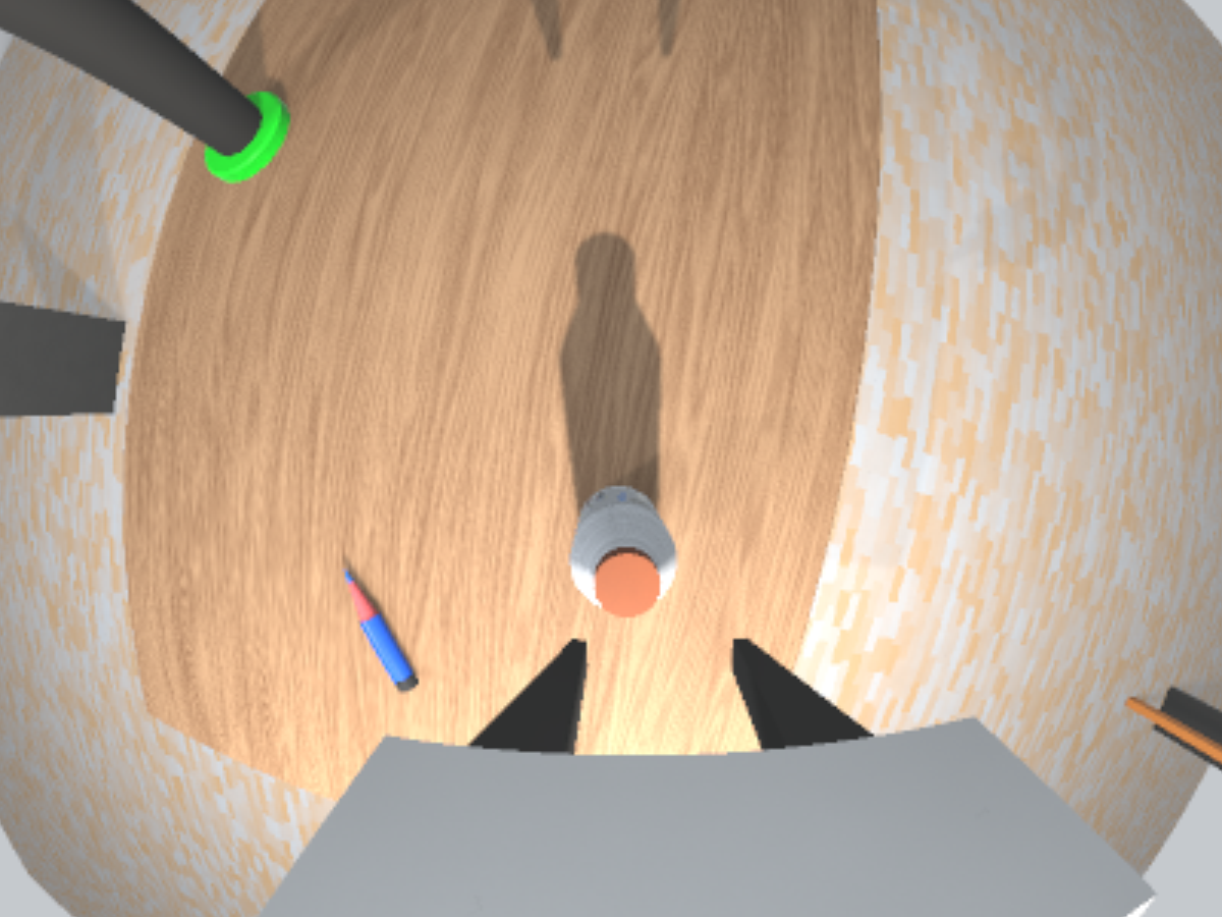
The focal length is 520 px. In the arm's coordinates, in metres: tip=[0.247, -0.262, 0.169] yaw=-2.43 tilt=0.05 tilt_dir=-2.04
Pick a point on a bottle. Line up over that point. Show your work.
Bottle: pixel (621, 570)
Spot straight below the gripper: (642, 580)
Gap right in the picture ≈ -0.009 m
Gap up in the picture ≈ 0.005 m
Picture right, in the arm's axes = (cos(yaw), sin(yaw)) = (cos(-2.43), sin(-2.43)) = (-0.757, -0.653)
Picture up, in the arm's axes = (-sin(yaw), cos(yaw)) = (0.653, -0.757)
Move = gap right * picture right + gap up * picture up = -0.009 * (-0.757, -0.653) + 0.005 * (0.653, -0.757) = (0.010, 0.002) m
Goal = tip + move = (0.247, -0.262) + (0.010, 0.002) = (0.257, -0.260) m
Length of the move = sqrt(0.010^2 + 0.002^2) = 0.010 m
Lined up before moving (within 0.02 m)? 0.010 < 0.02, so yes
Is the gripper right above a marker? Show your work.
Marker: pixel (383, 640)
Spot straight below the gripper: (642, 580)
Gap right in the picture ≈ -0.184 m
Gap up in the picture ≈ -0.091 m
Picture right, in the arm's axes = (cos(yaw), sin(yaw)) = (cos(-2.43), sin(-2.43)) = (-0.757, -0.653)
Picture up, in the arm's axes = (-sin(yaw), cos(yaw)) = (0.653, -0.757)
Move = gap right * picture right + gap up * picture up = -0.184 * (-0.757, -0.653) + (-0.091) * (0.653, -0.757) = (0.080, 0.189) m
Goal = tip + move = (0.247, -0.262) + (0.080, 0.189) = (0.327, -0.073) m
Length of the move = sqrt(0.080^2 + 0.189^2) = 0.205 m
Lined up (within 0.02 m)? 0.205 >= 0.02, so no
